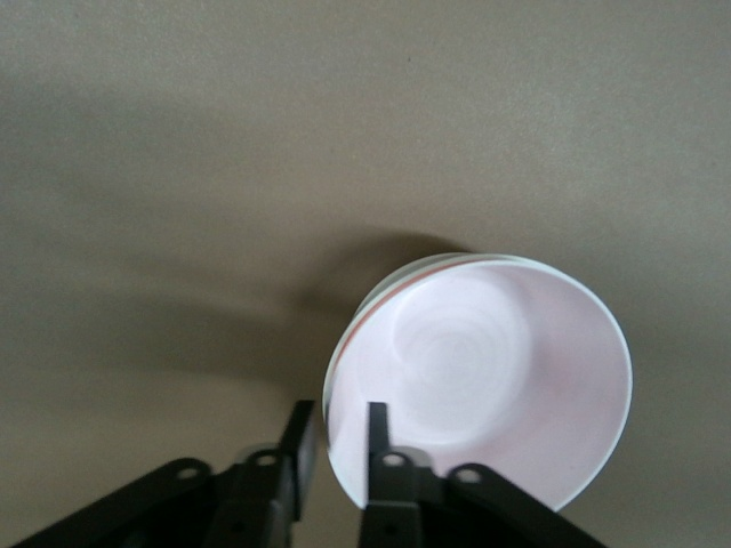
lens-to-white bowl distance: 8 in
